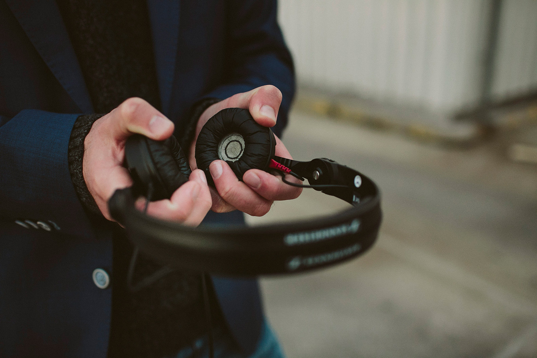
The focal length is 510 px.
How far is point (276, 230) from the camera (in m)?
0.305
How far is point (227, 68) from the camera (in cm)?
61.5
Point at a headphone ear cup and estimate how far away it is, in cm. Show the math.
Location: (234, 142)
Edge pixels: (196, 142), (275, 143)
Span in pixels = sqrt((275 - 196)**2 + (143 - 142)**2) = 79 px
Actual span ~ 6.8 cm
Distance from the camera = focal length * actual span / span in pixels = 510 * 6.8 / 79 = 43.9 cm
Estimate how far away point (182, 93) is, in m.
0.544
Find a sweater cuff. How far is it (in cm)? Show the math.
Location: (78, 159)
Edge pixels: (80, 115), (85, 209)
Span in pixels = sqrt((85 - 80)**2 + (209 - 115)**2) = 94 px
Actual span ~ 7.5 cm
Distance from the camera = focal length * actual span / span in pixels = 510 * 7.5 / 94 = 40.7 cm
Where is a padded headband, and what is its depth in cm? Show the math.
Location: (265, 238)
Edge pixels: (127, 231), (379, 216)
Span in pixels = sqrt((379 - 127)**2 + (231 - 216)**2) = 252 px
Actual span ~ 15.7 cm
Distance from the camera = focal length * actual span / span in pixels = 510 * 15.7 / 252 = 31.8 cm
